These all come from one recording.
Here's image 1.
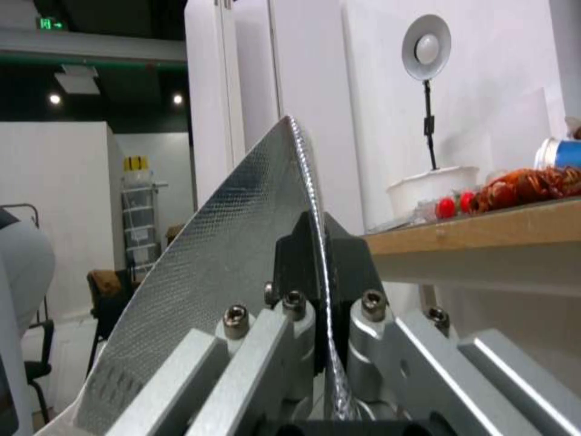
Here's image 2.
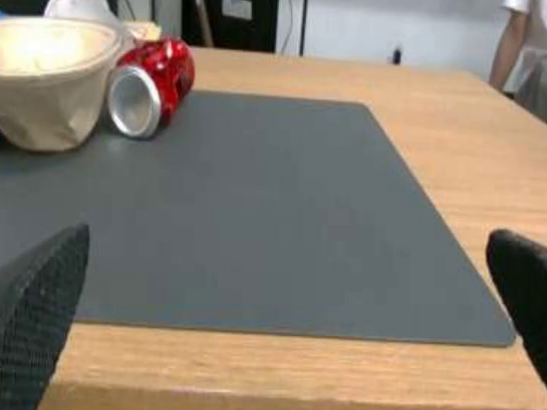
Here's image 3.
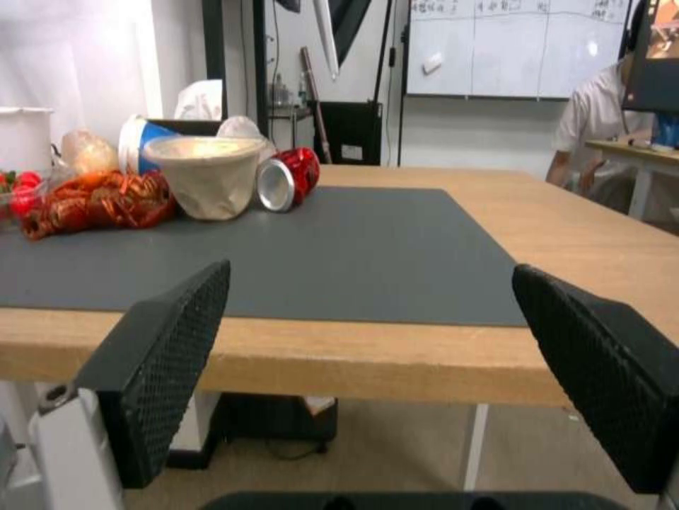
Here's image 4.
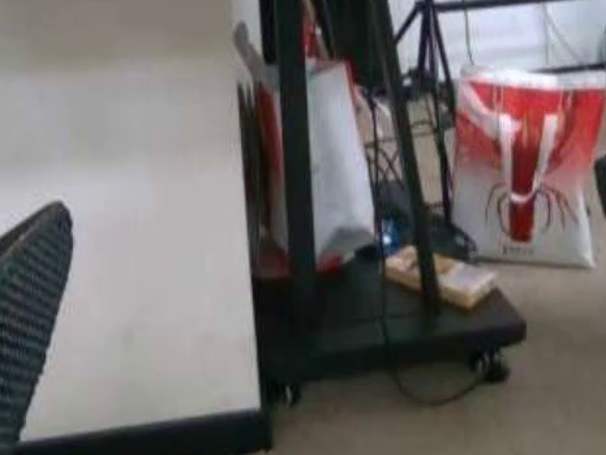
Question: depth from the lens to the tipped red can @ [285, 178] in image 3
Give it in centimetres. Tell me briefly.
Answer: Close to 45.2 centimetres.

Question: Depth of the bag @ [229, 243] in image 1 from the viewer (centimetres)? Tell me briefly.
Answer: The camera is 17.5 centimetres from the bag @ [229, 243] in image 1.

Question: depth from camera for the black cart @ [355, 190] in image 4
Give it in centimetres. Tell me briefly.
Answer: Somewhere near 111.1 centimetres.

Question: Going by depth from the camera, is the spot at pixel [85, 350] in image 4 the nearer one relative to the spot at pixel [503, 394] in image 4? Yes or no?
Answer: Yes.

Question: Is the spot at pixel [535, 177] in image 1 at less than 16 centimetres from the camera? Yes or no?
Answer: No.

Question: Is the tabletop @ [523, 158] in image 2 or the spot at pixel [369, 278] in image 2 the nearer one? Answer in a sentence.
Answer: The nearer one is the spot at pixel [369, 278] in image 2.

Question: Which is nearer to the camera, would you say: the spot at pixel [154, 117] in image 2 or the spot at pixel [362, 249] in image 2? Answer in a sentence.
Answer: The nearer one is the spot at pixel [362, 249] in image 2.

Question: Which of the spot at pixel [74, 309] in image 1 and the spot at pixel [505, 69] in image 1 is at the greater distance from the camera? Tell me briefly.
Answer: The spot at pixel [74, 309] in image 1.

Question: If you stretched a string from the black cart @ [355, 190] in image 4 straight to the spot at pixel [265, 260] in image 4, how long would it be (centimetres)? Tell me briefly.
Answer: Best guess: 20.2 centimetres.

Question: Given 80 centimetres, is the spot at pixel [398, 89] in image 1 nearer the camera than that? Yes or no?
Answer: No.

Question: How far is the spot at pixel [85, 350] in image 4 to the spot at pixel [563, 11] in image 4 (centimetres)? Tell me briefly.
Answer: Looks like 273.2 centimetres.

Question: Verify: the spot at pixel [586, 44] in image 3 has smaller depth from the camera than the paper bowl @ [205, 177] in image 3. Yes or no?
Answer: No.

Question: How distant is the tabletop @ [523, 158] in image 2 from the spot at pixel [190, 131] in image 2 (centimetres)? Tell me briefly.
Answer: Roughly 34.2 centimetres.

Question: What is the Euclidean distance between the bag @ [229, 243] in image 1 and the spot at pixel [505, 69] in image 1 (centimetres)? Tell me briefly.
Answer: Close to 100.4 centimetres.

